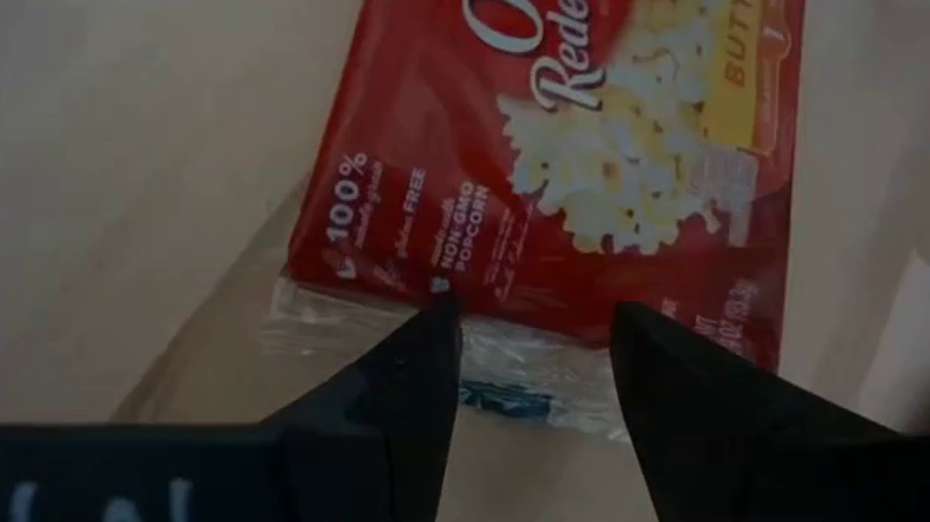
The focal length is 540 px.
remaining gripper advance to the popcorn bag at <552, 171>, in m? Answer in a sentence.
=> Looking down the gripper's axis, the fingertips are behind the popcorn bag at <552, 171> by 0.013 m.
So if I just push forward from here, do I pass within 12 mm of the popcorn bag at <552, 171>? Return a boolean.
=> False
